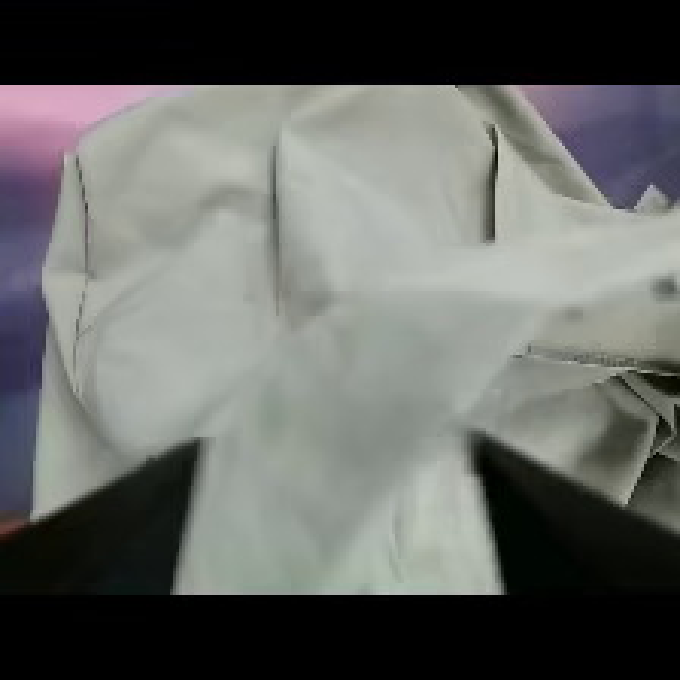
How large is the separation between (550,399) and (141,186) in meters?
0.246

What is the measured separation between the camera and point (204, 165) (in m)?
0.352

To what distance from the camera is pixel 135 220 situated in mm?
350

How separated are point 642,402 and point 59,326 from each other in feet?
1.039

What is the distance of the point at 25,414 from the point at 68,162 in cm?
12.1

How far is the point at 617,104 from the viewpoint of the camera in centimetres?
40.7

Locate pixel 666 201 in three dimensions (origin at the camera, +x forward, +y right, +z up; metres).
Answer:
(0.417, 0.199, 0.086)

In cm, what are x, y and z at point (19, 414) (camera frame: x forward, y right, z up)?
(34.6, -14.1, -3.0)

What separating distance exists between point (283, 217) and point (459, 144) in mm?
105

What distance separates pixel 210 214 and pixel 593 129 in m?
0.218

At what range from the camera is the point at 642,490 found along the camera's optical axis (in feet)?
1.374

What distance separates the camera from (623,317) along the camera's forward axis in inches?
16.12

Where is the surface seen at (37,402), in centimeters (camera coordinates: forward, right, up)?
(34.7, -13.3, -2.4)

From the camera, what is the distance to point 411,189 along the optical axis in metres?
0.382

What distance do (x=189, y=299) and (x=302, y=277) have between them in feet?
0.188

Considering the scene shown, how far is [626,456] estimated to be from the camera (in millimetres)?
413

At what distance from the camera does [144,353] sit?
1.138 ft

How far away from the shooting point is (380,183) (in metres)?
0.377
